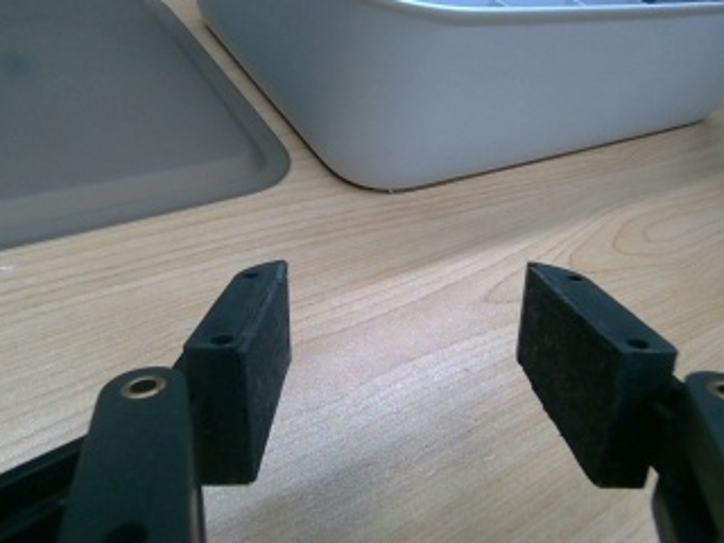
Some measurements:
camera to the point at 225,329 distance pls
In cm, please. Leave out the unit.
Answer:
7.4
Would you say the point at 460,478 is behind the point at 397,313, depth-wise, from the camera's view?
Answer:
No
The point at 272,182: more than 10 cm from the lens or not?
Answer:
Yes
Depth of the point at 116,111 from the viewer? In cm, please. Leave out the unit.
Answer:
22.0
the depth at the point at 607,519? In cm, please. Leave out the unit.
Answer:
12.4
